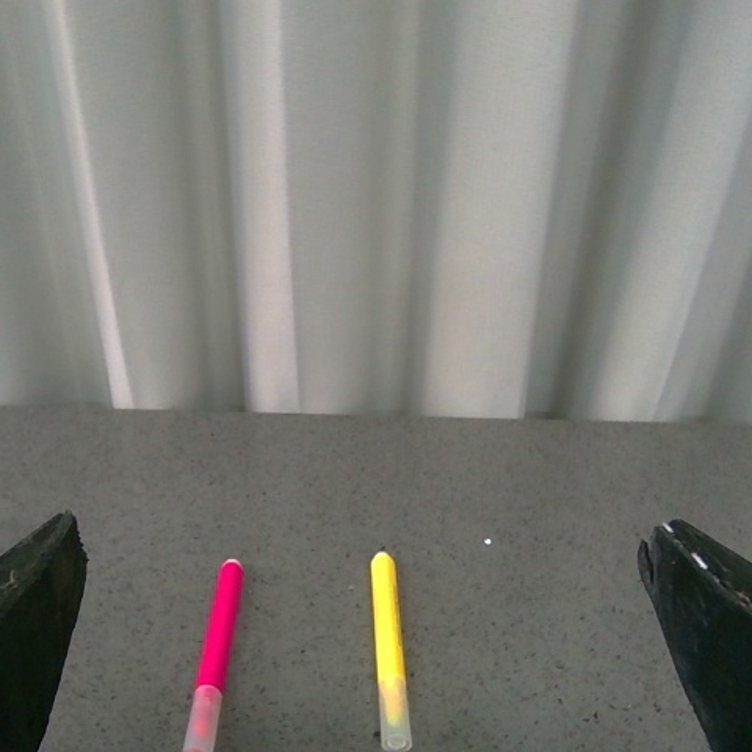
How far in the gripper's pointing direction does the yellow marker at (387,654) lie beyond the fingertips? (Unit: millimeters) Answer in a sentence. To be level with the yellow marker at (387,654), the gripper must still advance 189 millimeters.
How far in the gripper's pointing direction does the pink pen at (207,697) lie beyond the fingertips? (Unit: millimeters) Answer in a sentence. To be level with the pink pen at (207,697), the gripper must still advance 162 millimeters.
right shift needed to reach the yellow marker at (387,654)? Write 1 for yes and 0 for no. 1
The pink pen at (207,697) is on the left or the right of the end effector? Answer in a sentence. In the photo, the pink pen at (207,697) is found to the left of the gripper.
